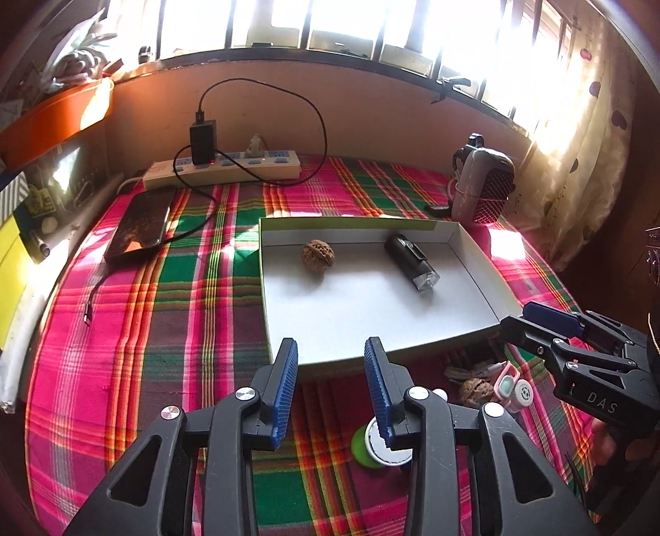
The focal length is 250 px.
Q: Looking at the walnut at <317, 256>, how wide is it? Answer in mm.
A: ~29 mm.
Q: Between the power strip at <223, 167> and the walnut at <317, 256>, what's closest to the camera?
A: The walnut.
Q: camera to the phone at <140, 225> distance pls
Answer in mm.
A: ~233 mm.
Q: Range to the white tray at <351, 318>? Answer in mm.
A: ~208 mm.
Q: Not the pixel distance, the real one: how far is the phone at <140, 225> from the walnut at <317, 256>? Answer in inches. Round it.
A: ~8 in.
